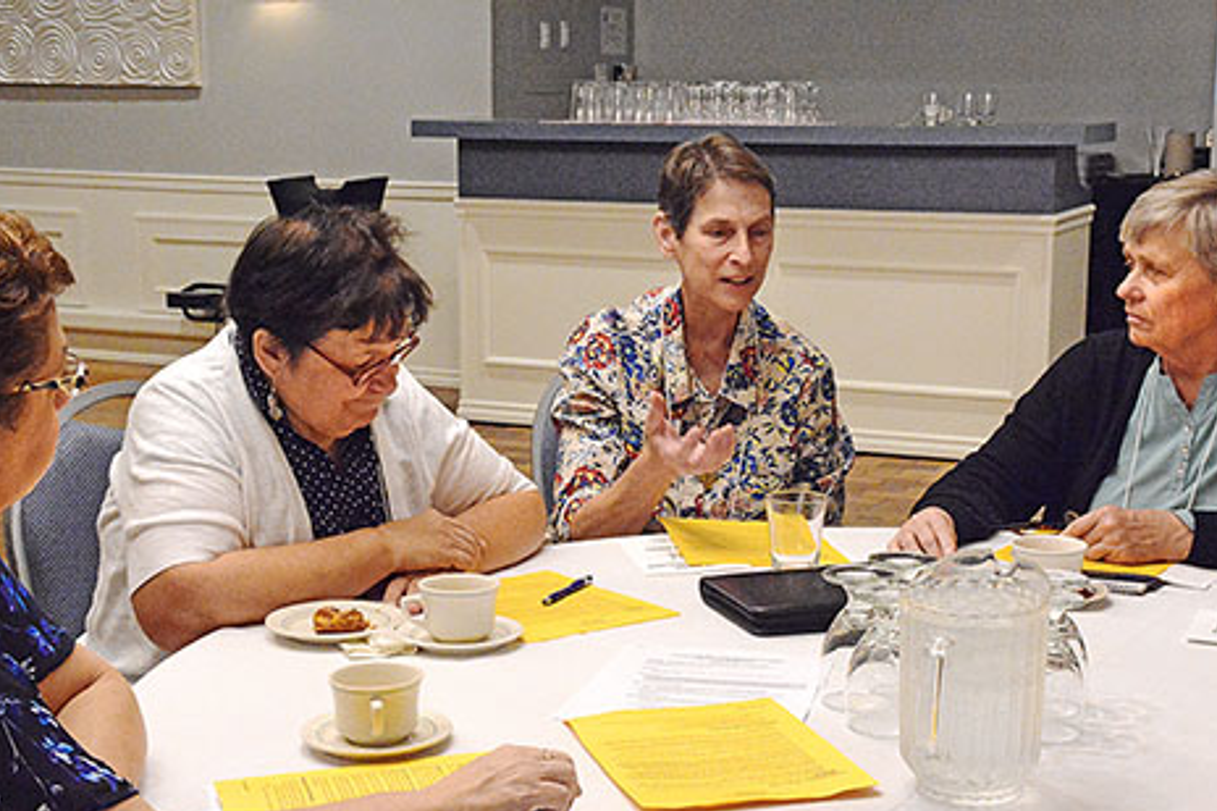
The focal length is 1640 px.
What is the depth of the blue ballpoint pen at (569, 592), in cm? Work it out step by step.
Edge pixels: (541, 604), (593, 577)
Actual size parallel to the image plane ~ 7.5 cm
Size in pixels = sqrt((593 - 541)**2 + (604 - 577)**2) = 59 px
Distance = focal length * actual size / size in pixels = 1640 * 7.5 / 59 = 208.5 cm
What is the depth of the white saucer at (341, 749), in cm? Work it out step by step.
Edge pixels: (302, 738), (452, 737)
Actual size parallel to the image plane ~ 14.4 cm
Size in pixels = sqrt((452 - 302)**2 + (738 - 737)**2) = 150 px
Distance = focal length * actual size / size in pixels = 1640 * 14.4 / 150 = 157.4 cm
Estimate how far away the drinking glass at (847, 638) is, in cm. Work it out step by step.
Edge pixels: (862, 563), (825, 709)
Actual size parallel to the image plane ~ 16.1 cm
Size in pixels = sqrt((862 - 825)**2 + (709 - 563)**2) = 151 px
Distance = focal length * actual size / size in pixels = 1640 * 16.1 / 151 = 174.9 cm
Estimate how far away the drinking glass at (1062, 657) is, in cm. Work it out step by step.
Edge pixels: (1069, 572), (1063, 745)
Actual size parallel to the image plane ~ 17.3 cm
Size in pixels = sqrt((1069 - 1063)**2 + (745 - 572)**2) = 173 px
Distance = focal length * actual size / size in pixels = 1640 * 17.3 / 173 = 164.0 cm
